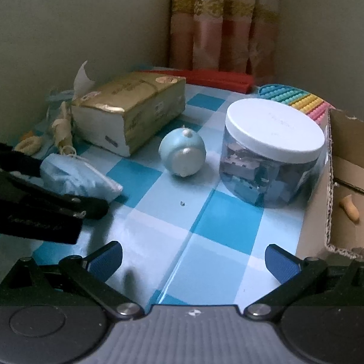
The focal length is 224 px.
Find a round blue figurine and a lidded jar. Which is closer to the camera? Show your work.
Round blue figurine: at (183, 154), depth ≈ 20.4 cm
Lidded jar: at (274, 153), depth ≈ 16.7 cm
Depths: 16.7 < 20.4
Closer: lidded jar
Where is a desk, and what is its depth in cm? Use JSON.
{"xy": [202, 227], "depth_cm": 19.2}
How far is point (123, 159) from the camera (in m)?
0.25
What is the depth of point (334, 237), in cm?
18.6
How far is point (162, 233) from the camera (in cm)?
18.5
